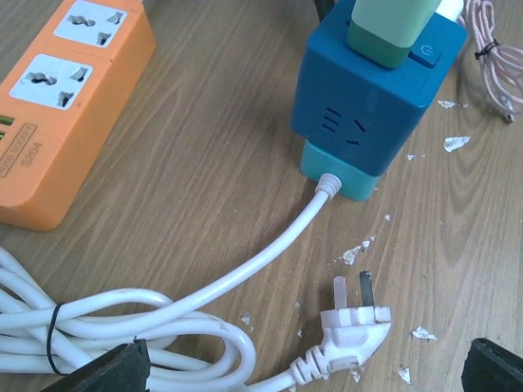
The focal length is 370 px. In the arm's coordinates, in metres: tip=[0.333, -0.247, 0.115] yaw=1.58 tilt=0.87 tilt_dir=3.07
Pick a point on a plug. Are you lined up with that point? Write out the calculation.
Plug: at (355, 331)
Spot straight below the gripper: (288, 381)
Offset right in the picture ≈ 0.030 m
Offset up in the picture ≈ 0.021 m
Picture right, in the arm's axes = (cos(yaw), sin(yaw)) = (cos(1.58), sin(1.58)) = (-0.009, 1.000)
Picture up, in the arm's axes = (-sin(yaw), cos(yaw)) = (-1.000, -0.009)
Move = offset right × picture right + offset up × picture up = 0.030 × (-0.009, 1.000) + 0.021 × (-1.000, -0.009) = (-0.021, 0.030) m
New position = tip + move = (0.333, -0.247) + (-0.021, 0.030) = (0.312, -0.217) m
Length of the move = √((-0.021)² + 0.030²) = 0.037 m
Lined up (within 0.02 m)? 0.037 ≥ 0.02, so no
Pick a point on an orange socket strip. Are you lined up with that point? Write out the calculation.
Orange socket strip: at (66, 92)
Spot straight below the gripper: (288, 381)
Offset right in the picture ≈ -0.127 m
Offset up in the picture ≈ 0.151 m
Picture right, in the arm's axes = (cos(yaw), sin(yaw)) = (cos(1.58), sin(1.58)) = (-0.009, 1.000)
Picture up, in the arm's axes = (-sin(yaw), cos(yaw)) = (-1.000, -0.009)
Move = offset right × picture right + offset up × picture up = -0.127 × (-0.009, 1.000) + 0.151 × (-1.000, -0.009) = (-0.150, -0.128) m
New position = tip + move = (0.333, -0.247) + (-0.150, -0.128) = (0.183, -0.375) m
Length of the move = √((-0.150)² + (-0.128)²) = 0.197 m
Lined up (within 0.02 m)? 0.197 ≥ 0.02, so no
